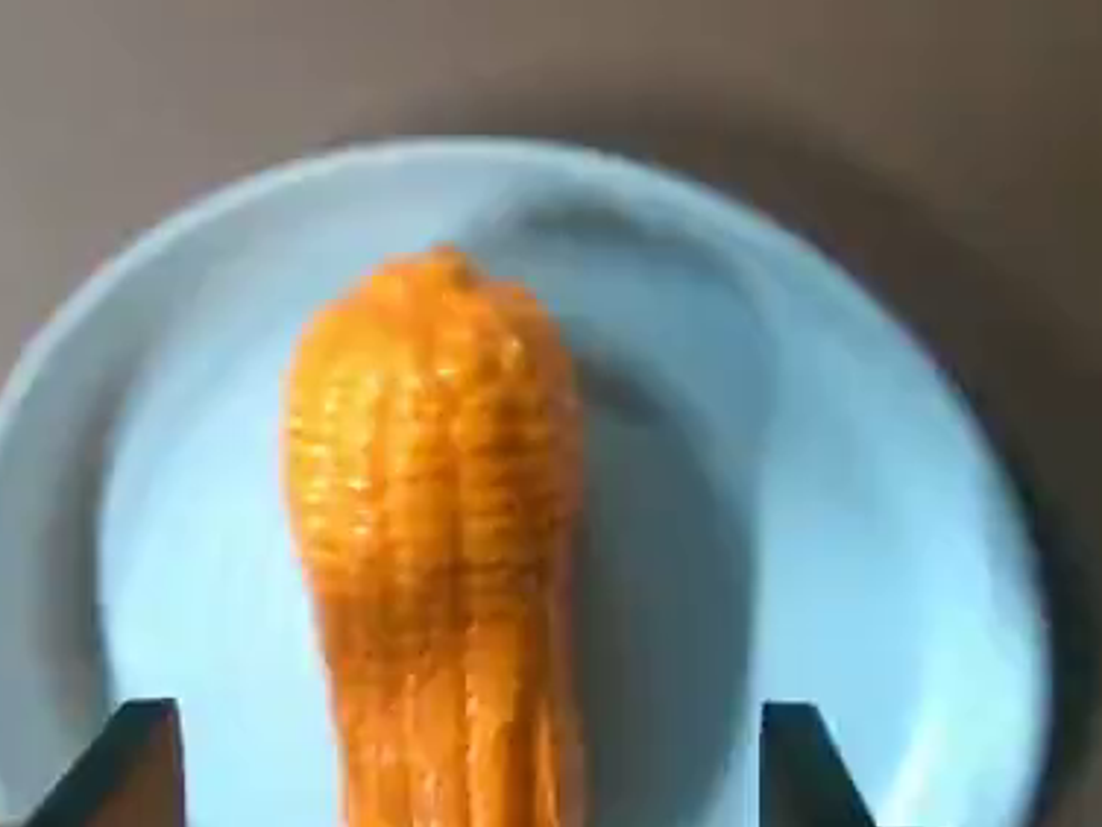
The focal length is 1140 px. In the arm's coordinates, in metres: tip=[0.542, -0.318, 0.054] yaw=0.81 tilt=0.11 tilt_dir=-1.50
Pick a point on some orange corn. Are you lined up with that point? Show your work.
Orange corn: at (444, 620)
Where the gripper would land: (483, 702)
Offset right in the picture ≈ -0.005 m
Offset up in the picture ≈ 0.014 m
Picture right, in the arm's axes = (cos(yaw), sin(yaw)) = (cos(0.81), sin(0.81)) = (0.689, 0.724)
Picture up, in the arm's axes = (-sin(yaw), cos(yaw)) = (-0.724, 0.689)
Move = offset right × picture right + offset up × picture up = -0.005 × (0.689, 0.724) + 0.014 × (-0.724, 0.689) = (-0.014, 0.006) m
Target = tip + move = (0.542, -0.318) + (-0.014, 0.006) = (0.528, -0.312) m
Distance to move = √((-0.014)² + 0.006²) = 0.015 m
Lined up (within 0.02 m)? 0.015 < 0.02, so yes
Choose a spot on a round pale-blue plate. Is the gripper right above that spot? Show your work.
Round pale-blue plate: at (857, 558)
Where the gripper would land: (483, 702)
Offset right in the picture ≈ 0.059 m
Offset up in the picture ≈ 0.008 m
Picture right, in the arm's axes = (cos(yaw), sin(yaw)) = (cos(0.81), sin(0.81)) = (0.689, 0.724)
Picture up, in the arm's axes = (-sin(yaw), cos(yaw)) = (-0.724, 0.689)
Move = offset right × picture right + offset up × picture up = 0.059 × (0.689, 0.724) + 0.008 × (-0.724, 0.689) = (0.035, 0.048) m
Target = tip + move = (0.542, -0.318) + (0.035, 0.048) = (0.577, -0.270) m
Distance to move = √(0.035² + 0.048²) = 0.059 m
Lined up (within 0.02 m)? 0.059 ≥ 0.02, so no
